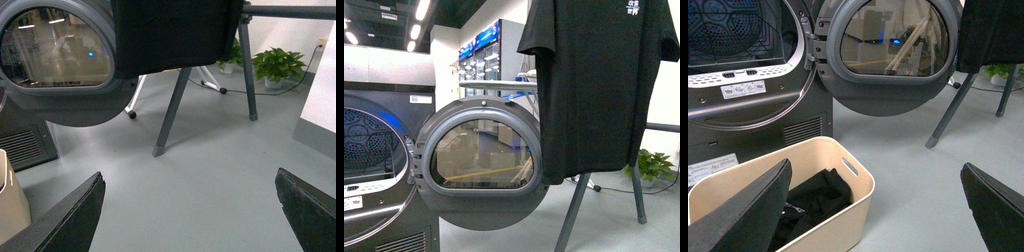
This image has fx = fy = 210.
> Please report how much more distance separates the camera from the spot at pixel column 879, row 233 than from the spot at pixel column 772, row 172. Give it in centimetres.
52.0 cm
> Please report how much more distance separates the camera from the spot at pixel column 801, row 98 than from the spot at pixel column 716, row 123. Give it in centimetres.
11.5 cm
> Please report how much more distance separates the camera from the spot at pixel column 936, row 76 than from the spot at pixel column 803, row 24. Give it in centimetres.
14.9 cm
